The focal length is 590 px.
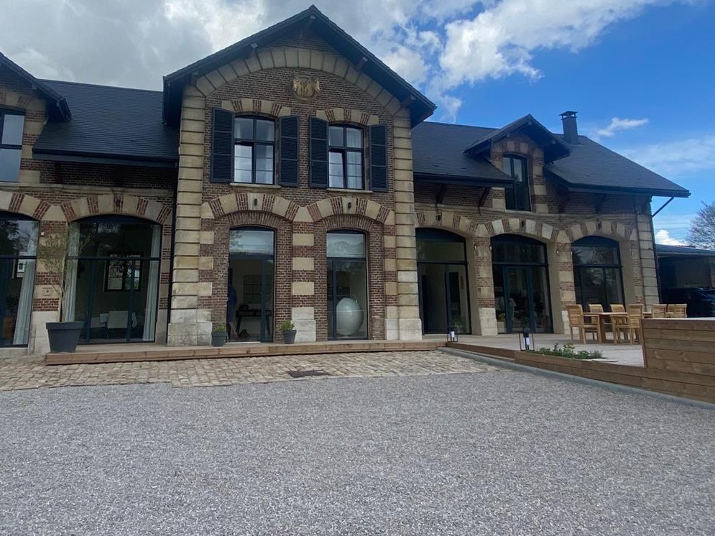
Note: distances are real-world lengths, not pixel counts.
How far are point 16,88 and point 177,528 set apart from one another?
13.5 m

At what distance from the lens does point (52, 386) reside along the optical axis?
9102 millimetres

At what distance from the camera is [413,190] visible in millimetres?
16293

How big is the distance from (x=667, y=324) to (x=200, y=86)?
1104 cm

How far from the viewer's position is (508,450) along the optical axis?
5865 mm

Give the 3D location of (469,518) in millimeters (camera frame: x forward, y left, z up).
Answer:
(4197, -724, -1614)

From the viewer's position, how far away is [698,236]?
186ft

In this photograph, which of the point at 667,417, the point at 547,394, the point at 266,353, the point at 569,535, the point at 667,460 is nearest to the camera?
the point at 569,535

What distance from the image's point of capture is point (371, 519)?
163 inches

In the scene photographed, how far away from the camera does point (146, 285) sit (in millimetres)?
14772

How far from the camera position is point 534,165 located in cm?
1891

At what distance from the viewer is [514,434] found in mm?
6497

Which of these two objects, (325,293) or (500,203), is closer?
(325,293)

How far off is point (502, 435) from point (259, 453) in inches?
98.4

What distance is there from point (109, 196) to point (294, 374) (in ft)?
23.7

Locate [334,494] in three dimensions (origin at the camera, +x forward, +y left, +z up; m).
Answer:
(4.62, 0.19, -1.63)

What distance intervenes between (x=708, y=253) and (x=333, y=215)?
51.8ft

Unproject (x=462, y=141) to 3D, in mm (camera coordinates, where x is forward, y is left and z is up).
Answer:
(20013, -3534, 4405)

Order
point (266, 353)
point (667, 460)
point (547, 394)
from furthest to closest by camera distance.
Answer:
point (266, 353) > point (547, 394) > point (667, 460)

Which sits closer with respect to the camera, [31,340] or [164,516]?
[164,516]

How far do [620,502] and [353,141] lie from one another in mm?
12164

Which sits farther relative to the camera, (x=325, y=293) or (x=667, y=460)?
(x=325, y=293)

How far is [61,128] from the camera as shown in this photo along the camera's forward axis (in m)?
14.2
